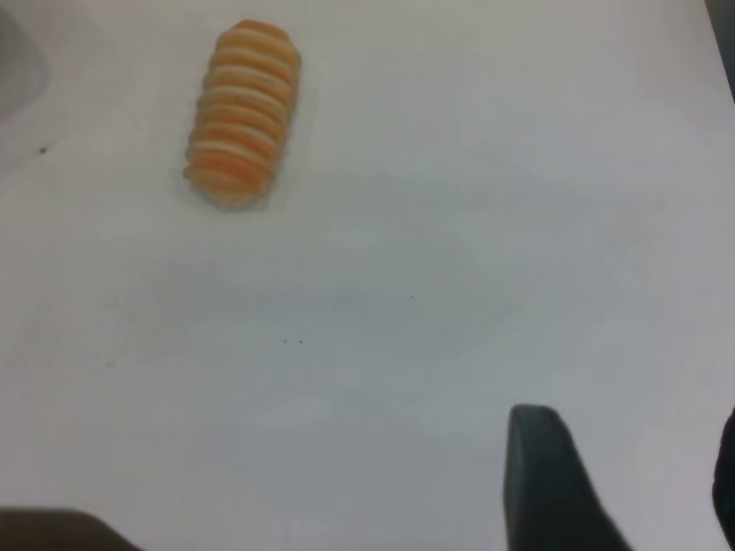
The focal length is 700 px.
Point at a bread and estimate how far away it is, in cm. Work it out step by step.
Position in the image: (250, 83)
Edge pixels: (199, 104), (287, 126)
Size in pixels = √((287 − 199)² + (126 − 104)²) = 91 px
Real size ≈ 6.0 cm
Distance from the camera = focal length × real size ÷ size in pixels = 700 × 6.0 ÷ 91 = 46.2 cm
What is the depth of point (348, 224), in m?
0.481
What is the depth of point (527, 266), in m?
0.474
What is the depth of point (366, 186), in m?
0.495
